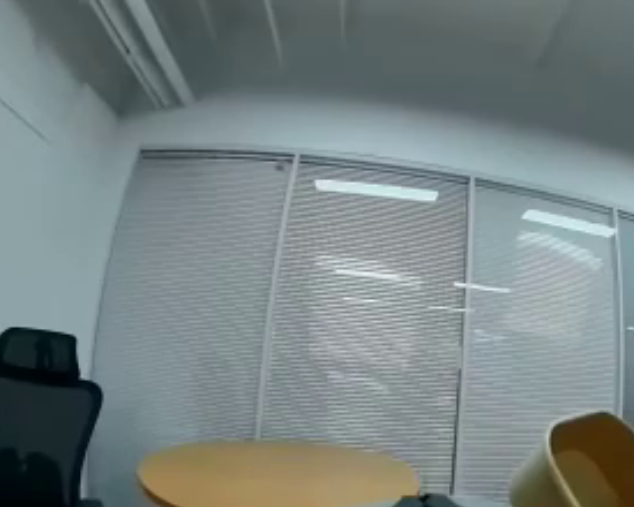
Let me know the depth of point (257, 130).
about 7.9ft
How much farther into the scene does point (323, 38) lie than point (383, 330)?
about 2.4ft
How far from point (270, 367) is point (323, 38)?
about 7.8ft
